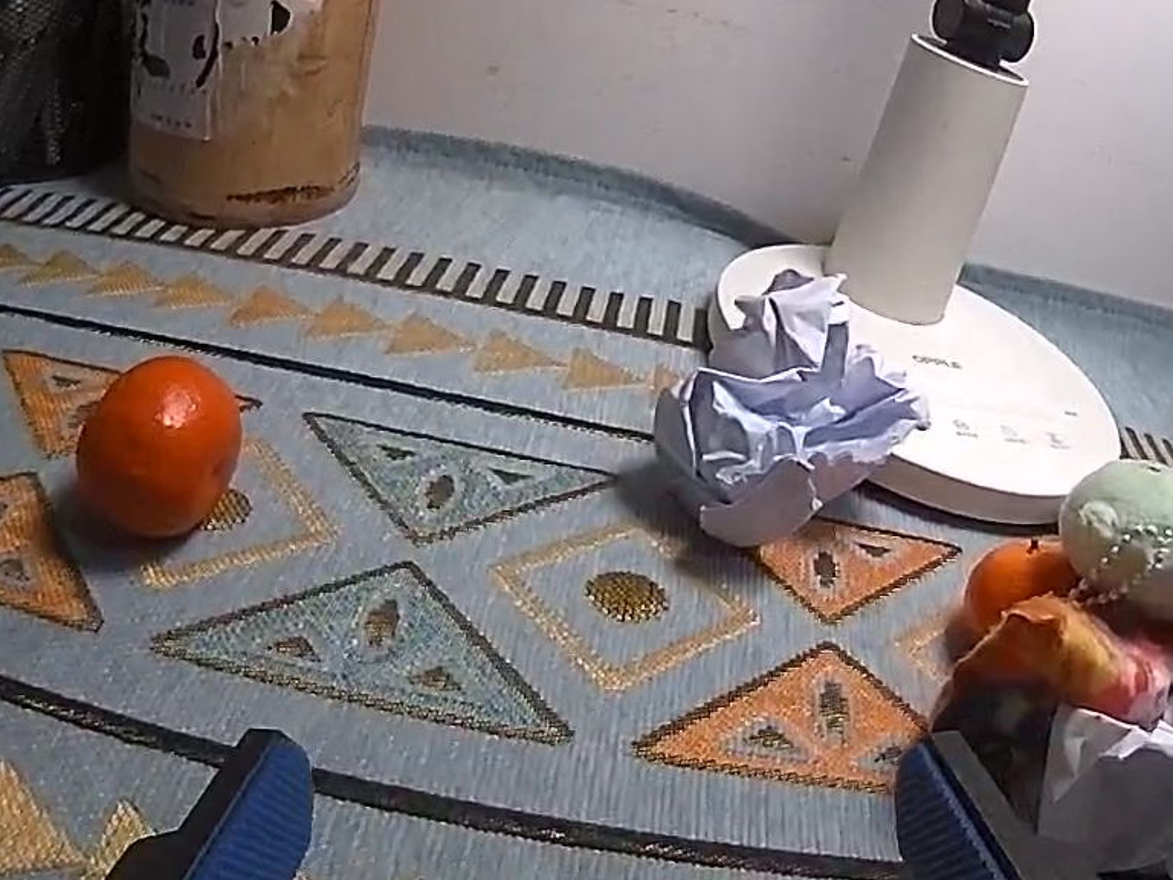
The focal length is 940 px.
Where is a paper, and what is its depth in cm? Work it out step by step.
Position in the image: (787, 416)
Opposite edges: (723, 334), (836, 495)
Size in pixels = sqrt((836 - 723)^2 + (495 - 334)^2) = 197 px
Physical size: about 5.1 cm
Depth = focal length * physical size / size in pixels = 940 * 5.1 / 197 = 24.3 cm
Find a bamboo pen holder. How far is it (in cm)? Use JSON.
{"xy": [252, 8], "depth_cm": 27.0}
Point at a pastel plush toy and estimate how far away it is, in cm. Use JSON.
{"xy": [1160, 540], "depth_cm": 16.6}
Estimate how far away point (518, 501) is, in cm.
23.6
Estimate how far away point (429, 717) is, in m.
0.179
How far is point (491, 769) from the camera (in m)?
0.173
